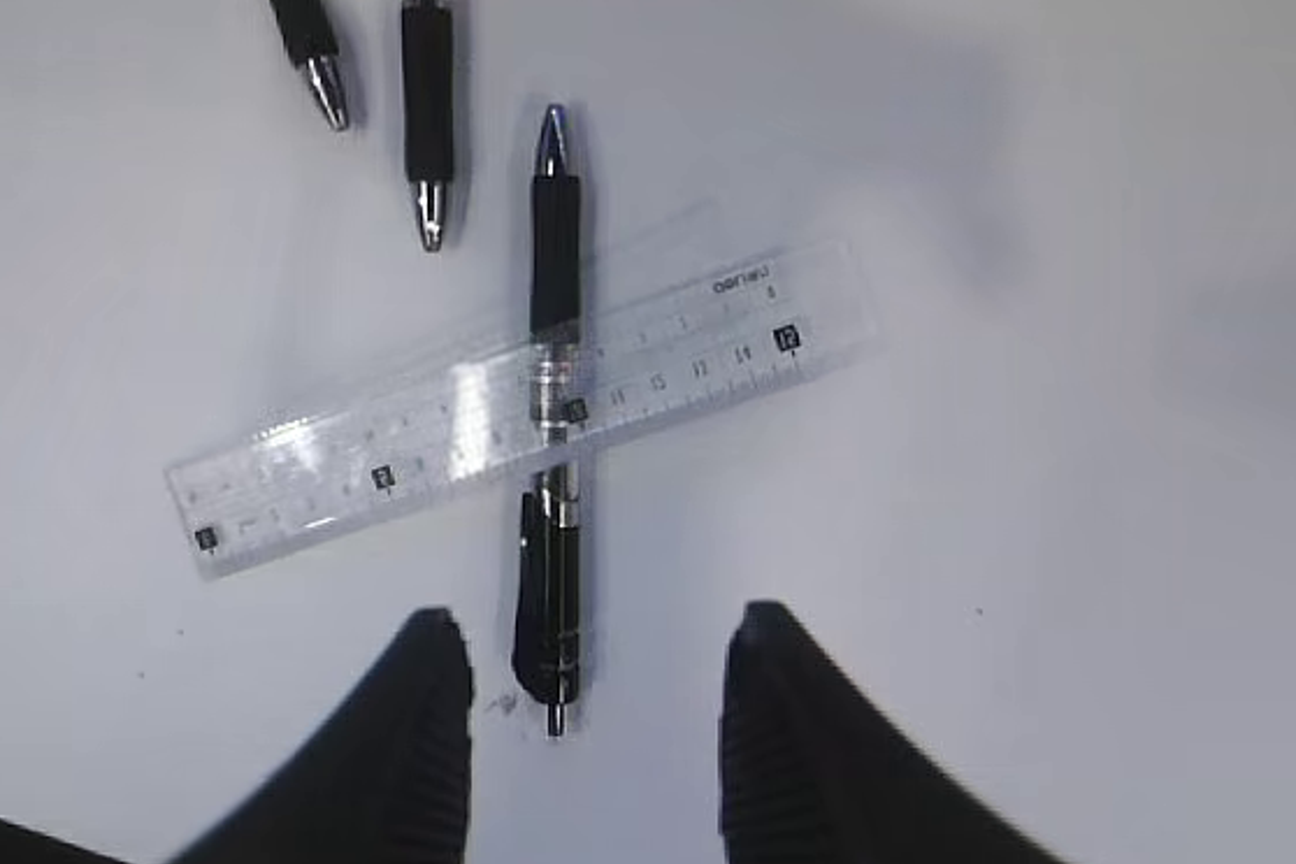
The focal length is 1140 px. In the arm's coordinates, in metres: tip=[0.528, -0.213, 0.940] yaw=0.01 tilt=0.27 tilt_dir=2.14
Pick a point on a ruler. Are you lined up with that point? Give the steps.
Ruler: pixel (781, 317)
Going straight down, the gripper lands at: (661, 390)
Offset right in the picture ≈ 0.026 m
Offset up in the picture ≈ 0.018 m
Picture right, in the arm's axes = (cos(yaw), sin(yaw)) = (cos(0.01), sin(0.01)) = (1.000, 0.010)
Picture up, in the arm's axes = (-sin(yaw), cos(yaw)) = (-0.010, 1.000)
Move = offset right * picture right + offset up * picture up = 0.026 * (1.000, 0.010) + 0.018 * (-0.010, 1.000) = (0.026, 0.018) m
New position = tip + move = (0.528, -0.213) + (0.026, 0.018) = (0.554, -0.195) m
Length of the move = sqrt(0.026^2 + 0.018^2) = 0.032 m
Lined up (within 0.02 m)? 0.032 >= 0.02, so no
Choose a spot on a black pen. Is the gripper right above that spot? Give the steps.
Black pen: pixel (549, 618)
Going straight down, the gripper lands at: (661, 390)
Offset right in the picture ≈ -0.026 m
Offset up in the picture ≈ -0.056 m
Picture right, in the arm's axes = (cos(yaw), sin(yaw)) = (cos(0.01), sin(0.01)) = (1.000, 0.010)
Picture up, in the arm's axes = (-sin(yaw), cos(yaw)) = (-0.010, 1.000)
Move = offset right * picture right + offset up * picture up = -0.026 * (1.000, 0.010) + (-0.056) * (-0.010, 1.000) = (-0.025, -0.056) m
New position = tip + move = (0.528, -0.213) + (-0.025, -0.056) = (0.503, -0.269) m
Length of the move = sqrt((-0.025)^2 + (-0.056)^2) = 0.061 m
Lined up (within 0.02 m)? 0.061 >= 0.02, so no
